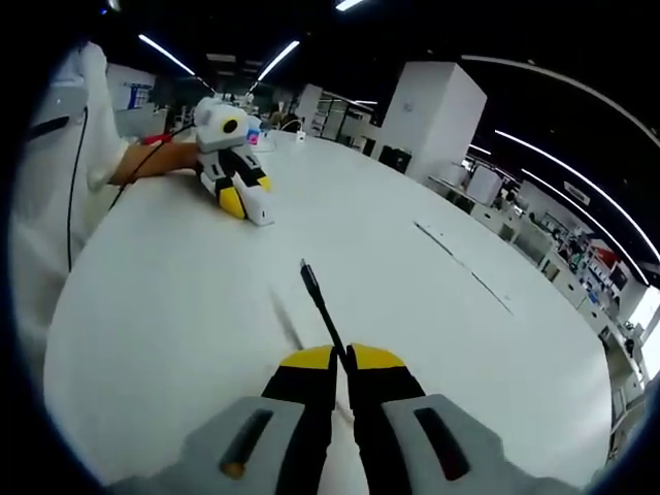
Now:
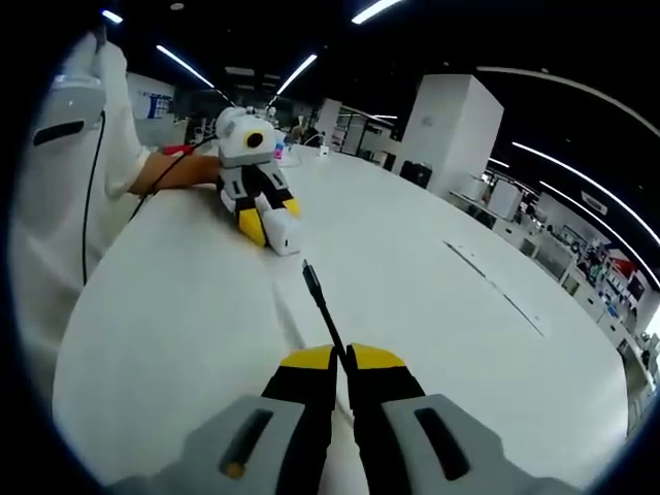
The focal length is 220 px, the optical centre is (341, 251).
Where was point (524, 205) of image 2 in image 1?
[505, 192]
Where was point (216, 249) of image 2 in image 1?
[194, 229]
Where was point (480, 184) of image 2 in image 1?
[459, 169]
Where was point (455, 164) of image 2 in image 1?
[435, 150]
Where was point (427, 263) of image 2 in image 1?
[396, 240]
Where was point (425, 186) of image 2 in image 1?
[403, 170]
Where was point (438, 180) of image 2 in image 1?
[417, 166]
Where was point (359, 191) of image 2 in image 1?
[334, 174]
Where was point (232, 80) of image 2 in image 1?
[213, 67]
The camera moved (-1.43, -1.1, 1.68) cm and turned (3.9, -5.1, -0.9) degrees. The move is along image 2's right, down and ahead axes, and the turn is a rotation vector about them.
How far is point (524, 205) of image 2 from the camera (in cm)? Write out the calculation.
Same point in image 1: (505, 192)
Lens distortion: too large to triangulate
Depth: about 302.2 cm
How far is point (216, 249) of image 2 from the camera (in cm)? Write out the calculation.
Same point in image 1: (194, 229)
Lens distortion: too large to triangulate
Depth: about 21.0 cm
